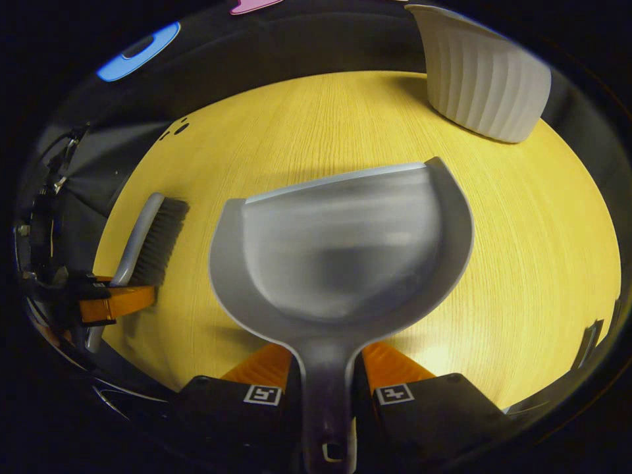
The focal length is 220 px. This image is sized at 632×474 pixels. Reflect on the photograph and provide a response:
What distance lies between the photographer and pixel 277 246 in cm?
19.0

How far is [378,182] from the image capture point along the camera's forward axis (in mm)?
179

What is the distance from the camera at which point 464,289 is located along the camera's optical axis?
153mm

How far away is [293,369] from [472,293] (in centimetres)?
16.9

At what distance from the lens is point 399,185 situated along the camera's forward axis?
0.17 m

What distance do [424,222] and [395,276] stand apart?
0.06 metres

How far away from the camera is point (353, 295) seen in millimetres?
156

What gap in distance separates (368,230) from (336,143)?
0.505 ft

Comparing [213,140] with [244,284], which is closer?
[244,284]

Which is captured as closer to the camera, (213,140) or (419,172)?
(419,172)

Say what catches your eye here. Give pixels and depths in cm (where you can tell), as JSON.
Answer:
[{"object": "broom", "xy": [147, 240]}, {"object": "grey dustpan", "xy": [338, 253], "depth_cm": 17.4}, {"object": "white ribbed garbage bin", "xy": [480, 79]}]

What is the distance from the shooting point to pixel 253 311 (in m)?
0.14

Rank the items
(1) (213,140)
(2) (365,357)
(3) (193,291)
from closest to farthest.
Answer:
(2) (365,357) < (3) (193,291) < (1) (213,140)

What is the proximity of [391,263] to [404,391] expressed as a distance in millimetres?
114

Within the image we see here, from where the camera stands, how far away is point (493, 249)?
158mm

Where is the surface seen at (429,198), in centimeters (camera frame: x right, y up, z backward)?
(10.0, 3.9, -16.4)

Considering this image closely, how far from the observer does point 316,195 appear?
192 mm

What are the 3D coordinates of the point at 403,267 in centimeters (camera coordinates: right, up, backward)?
(6.9, -2.7, -15.4)
